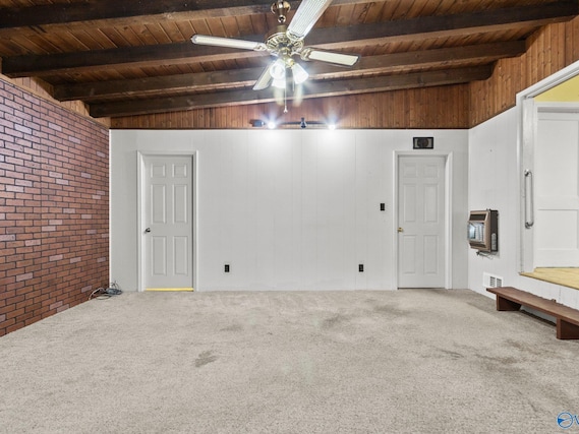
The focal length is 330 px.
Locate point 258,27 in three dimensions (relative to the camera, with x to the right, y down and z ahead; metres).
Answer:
(-0.29, -1.81, 3.18)

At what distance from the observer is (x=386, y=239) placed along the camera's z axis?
4.98 meters

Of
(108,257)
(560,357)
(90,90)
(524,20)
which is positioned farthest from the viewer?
(108,257)

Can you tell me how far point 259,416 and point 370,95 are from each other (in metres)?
4.50

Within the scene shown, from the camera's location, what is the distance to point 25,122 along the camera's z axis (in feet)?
11.3

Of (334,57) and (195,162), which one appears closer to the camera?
(334,57)

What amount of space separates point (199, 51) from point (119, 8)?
31.9 inches

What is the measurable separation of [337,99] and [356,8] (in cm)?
200

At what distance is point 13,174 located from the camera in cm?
329

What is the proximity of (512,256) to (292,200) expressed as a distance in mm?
2925

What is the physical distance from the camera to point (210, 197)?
499 centimetres

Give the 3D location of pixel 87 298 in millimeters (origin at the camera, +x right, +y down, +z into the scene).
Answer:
(-2658, 1069, 4393)

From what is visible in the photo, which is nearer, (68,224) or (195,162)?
(68,224)

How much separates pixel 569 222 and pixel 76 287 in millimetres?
6632

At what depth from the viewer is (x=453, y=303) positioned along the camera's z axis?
4.17 m

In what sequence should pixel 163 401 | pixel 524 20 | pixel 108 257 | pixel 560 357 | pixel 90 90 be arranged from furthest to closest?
pixel 108 257 → pixel 90 90 → pixel 524 20 → pixel 560 357 → pixel 163 401

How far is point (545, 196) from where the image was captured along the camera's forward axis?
457 centimetres

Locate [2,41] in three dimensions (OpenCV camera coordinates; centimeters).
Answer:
(-254, -156, 297)

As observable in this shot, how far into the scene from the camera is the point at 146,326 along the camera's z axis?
11.1 feet

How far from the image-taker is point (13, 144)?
3.29m

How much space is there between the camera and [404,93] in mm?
4958

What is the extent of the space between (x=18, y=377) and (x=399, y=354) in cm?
277

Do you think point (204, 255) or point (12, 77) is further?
point (204, 255)
